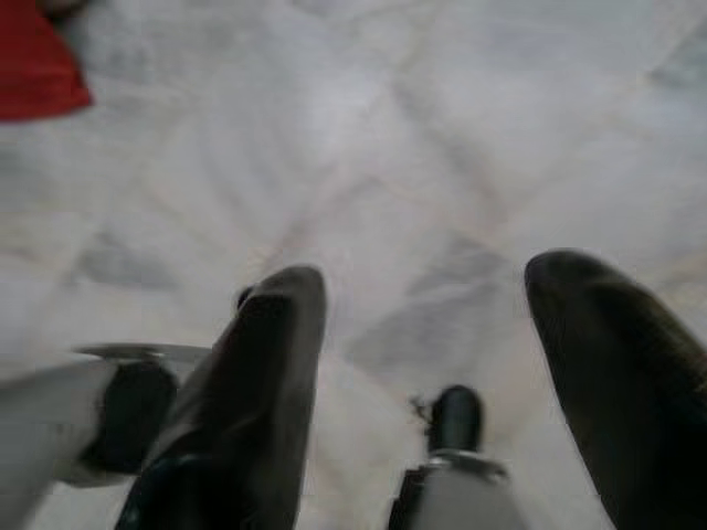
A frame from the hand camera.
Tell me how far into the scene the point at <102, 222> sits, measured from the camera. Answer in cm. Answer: 79.4 cm
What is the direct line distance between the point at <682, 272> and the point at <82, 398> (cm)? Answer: 65.1 cm
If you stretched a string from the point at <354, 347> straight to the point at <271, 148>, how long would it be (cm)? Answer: 33.5 cm
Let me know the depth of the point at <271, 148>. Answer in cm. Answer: 70.9 cm
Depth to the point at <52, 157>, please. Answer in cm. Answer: 81.8 cm
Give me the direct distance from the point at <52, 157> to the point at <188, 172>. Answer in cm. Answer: 28.0 cm
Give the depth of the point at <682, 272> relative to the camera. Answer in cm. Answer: 55.6 cm
